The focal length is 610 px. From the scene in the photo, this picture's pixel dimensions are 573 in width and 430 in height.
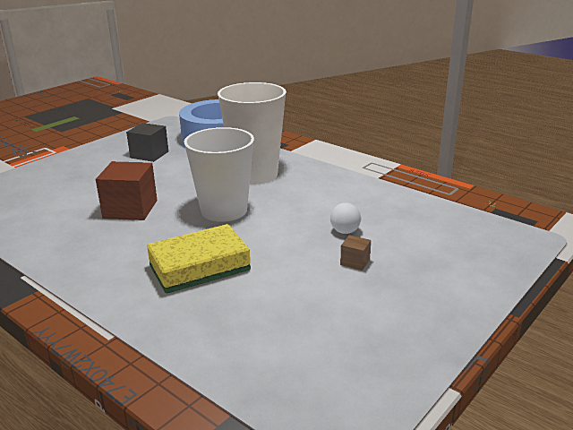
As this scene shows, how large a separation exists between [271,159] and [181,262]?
24.7cm

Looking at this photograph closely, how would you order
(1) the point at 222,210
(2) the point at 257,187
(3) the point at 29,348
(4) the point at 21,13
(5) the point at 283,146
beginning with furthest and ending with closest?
(4) the point at 21,13
(5) the point at 283,146
(2) the point at 257,187
(1) the point at 222,210
(3) the point at 29,348

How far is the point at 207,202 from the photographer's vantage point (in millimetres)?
703

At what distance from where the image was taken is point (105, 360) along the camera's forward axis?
51.0cm

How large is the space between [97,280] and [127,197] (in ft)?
0.425

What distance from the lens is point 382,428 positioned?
439 millimetres

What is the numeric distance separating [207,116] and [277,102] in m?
0.234

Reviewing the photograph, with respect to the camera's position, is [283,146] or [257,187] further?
[283,146]

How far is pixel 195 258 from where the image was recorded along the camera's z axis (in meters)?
0.594

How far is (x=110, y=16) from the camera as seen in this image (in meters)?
2.340

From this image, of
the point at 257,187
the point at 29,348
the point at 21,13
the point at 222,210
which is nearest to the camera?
the point at 29,348

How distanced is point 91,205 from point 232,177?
19.7 centimetres

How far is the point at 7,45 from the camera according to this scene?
221.8cm

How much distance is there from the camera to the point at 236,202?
0.704 metres

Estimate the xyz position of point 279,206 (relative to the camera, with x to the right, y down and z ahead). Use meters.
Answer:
(-0.008, -0.010, 0.745)

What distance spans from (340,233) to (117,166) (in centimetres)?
27.9

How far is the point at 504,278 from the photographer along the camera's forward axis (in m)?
0.604

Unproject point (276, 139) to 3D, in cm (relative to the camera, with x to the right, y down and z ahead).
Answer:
(-1.3, -9.7, 78.0)

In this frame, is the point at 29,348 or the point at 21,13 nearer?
the point at 29,348

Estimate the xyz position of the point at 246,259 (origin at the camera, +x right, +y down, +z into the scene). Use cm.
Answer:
(-4.0, 4.5, 61.3)

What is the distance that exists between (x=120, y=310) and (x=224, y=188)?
189 mm

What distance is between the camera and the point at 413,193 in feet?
2.526

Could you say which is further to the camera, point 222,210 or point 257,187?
point 257,187
